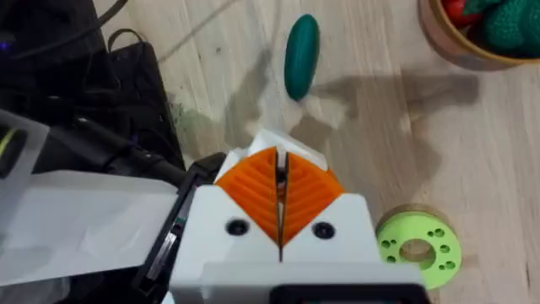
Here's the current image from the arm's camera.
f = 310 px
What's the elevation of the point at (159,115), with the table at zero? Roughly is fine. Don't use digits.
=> fifteen millimetres
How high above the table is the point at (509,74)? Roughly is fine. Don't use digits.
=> zero millimetres
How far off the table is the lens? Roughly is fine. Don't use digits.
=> three hundred sixty-nine millimetres
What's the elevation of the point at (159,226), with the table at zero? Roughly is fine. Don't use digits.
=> two hundred one millimetres
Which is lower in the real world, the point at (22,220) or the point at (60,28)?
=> the point at (60,28)
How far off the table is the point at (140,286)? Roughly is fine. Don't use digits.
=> two hundred four millimetres
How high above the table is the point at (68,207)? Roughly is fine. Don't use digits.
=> two hundred fifty-one millimetres
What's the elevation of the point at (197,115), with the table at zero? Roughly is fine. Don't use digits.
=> zero millimetres
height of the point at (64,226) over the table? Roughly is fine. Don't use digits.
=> two hundred fifty-two millimetres
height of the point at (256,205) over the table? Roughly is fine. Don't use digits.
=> two hundred seventy-five millimetres
